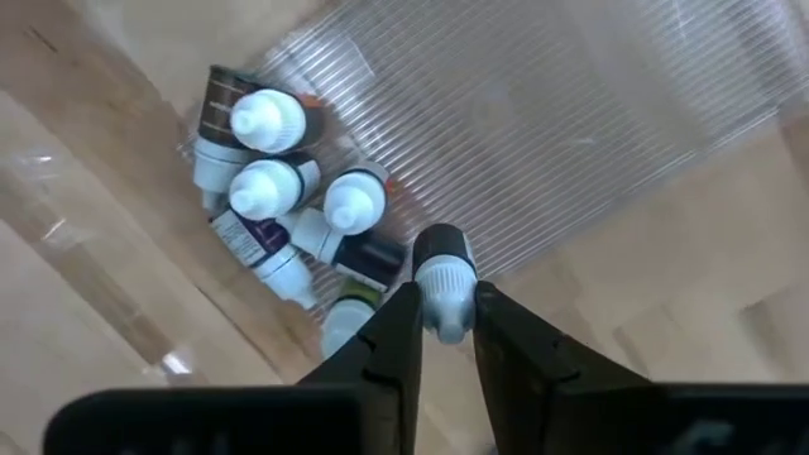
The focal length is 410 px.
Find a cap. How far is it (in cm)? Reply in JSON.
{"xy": [268, 118], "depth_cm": 11.1}
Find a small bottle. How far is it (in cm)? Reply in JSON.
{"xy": [273, 187], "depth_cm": 11.7}
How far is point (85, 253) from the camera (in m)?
0.17
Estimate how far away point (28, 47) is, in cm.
14.5
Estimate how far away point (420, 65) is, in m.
0.14
